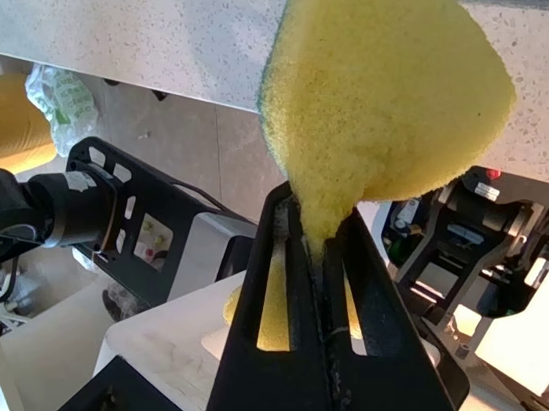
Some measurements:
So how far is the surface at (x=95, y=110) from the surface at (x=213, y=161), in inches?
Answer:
25.1
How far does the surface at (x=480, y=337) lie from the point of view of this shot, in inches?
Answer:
43.3
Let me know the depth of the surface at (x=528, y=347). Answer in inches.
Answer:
40.7
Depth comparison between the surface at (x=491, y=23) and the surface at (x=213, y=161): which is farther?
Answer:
surface at (x=213, y=161)
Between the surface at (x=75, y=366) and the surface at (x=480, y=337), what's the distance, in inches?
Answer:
53.1
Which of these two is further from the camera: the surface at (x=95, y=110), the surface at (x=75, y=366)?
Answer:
surface at (x=95, y=110)
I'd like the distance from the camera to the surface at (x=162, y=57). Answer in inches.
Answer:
18.8
